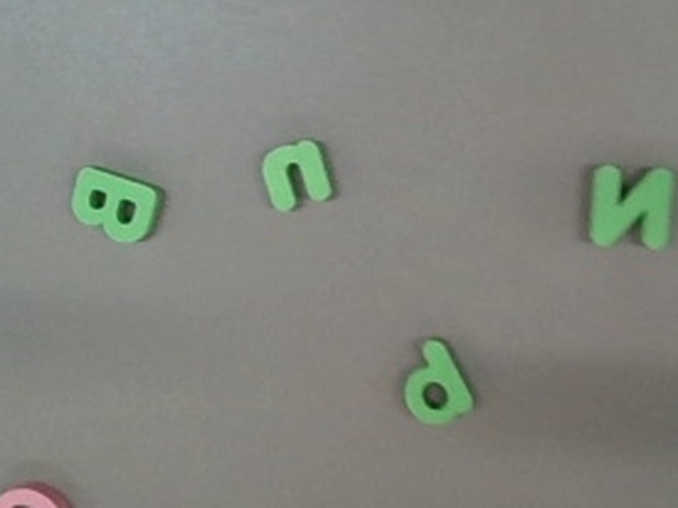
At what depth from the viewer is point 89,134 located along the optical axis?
1.286ft

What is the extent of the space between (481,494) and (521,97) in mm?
165

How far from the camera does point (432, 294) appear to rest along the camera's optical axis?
15.17 inches

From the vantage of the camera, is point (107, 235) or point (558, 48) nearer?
point (558, 48)

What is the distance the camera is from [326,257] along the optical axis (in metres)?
0.389

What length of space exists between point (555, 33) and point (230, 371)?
0.189 meters

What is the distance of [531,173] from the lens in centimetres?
37.2

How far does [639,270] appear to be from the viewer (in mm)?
373

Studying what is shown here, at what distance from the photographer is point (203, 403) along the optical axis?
0.406 meters

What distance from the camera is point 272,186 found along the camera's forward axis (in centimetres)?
37.9

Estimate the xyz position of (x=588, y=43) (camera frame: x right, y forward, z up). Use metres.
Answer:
(0.096, 0.360, 0.082)

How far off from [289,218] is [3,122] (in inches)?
4.65

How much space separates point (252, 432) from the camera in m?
0.406

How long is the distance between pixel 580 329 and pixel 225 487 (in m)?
0.163

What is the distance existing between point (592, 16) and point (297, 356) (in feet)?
0.590

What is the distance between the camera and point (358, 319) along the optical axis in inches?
15.40

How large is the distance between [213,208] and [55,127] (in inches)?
2.72

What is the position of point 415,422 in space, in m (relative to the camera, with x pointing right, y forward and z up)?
(0.032, 0.396, -0.070)

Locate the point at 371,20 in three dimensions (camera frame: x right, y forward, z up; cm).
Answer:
(1.3, 37.0, 9.0)

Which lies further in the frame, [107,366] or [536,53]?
[107,366]

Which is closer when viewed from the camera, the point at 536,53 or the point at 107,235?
the point at 536,53
